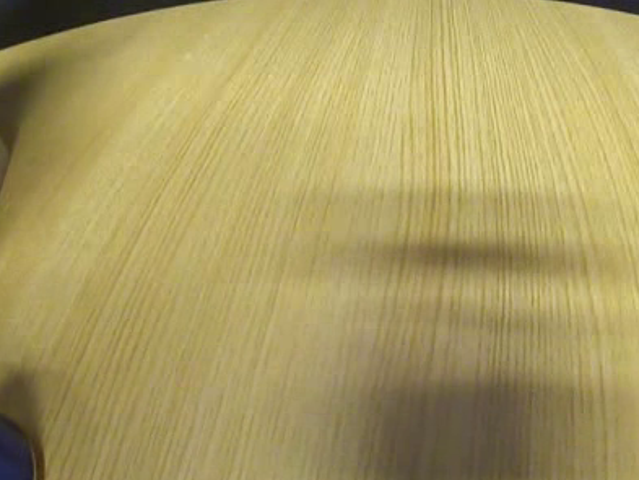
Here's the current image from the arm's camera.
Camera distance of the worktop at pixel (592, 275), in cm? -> About 23.4 centimeters from the camera.
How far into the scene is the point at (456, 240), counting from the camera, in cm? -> 25.8 centimeters from the camera.
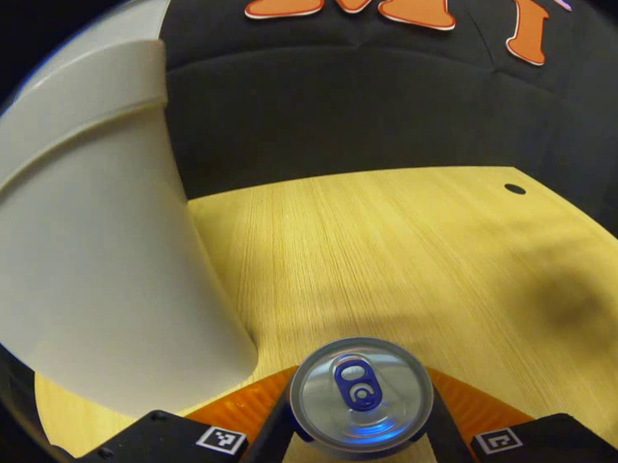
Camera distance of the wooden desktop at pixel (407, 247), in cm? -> About 36.6 centimeters from the camera.
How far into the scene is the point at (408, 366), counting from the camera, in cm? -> 9.8 centimeters from the camera.
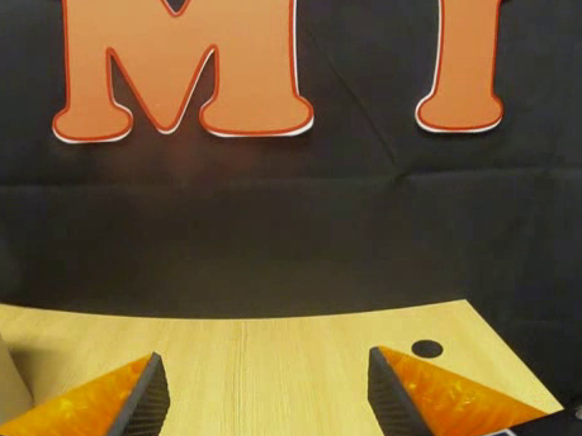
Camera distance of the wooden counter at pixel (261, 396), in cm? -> About 64.6 centimeters from the camera.
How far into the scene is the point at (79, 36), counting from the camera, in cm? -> 52.9 centimeters from the camera.
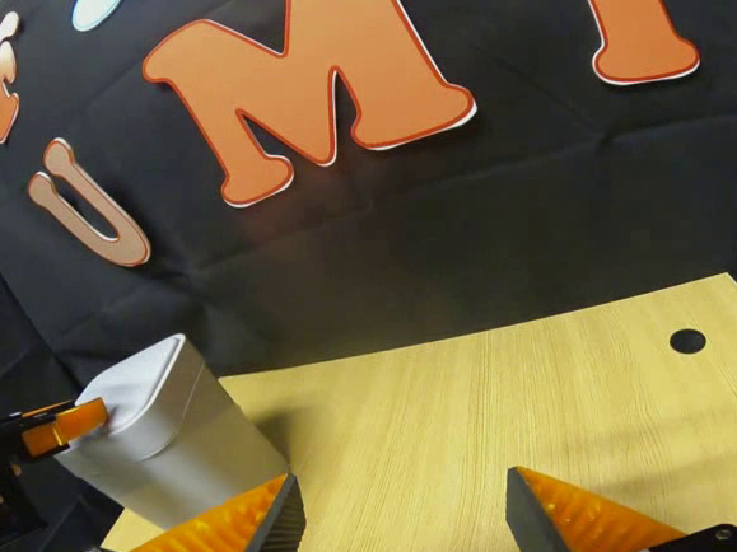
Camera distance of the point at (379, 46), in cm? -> About 50.1 centimeters from the camera.
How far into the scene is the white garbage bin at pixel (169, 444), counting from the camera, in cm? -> 42.6 centimeters from the camera.
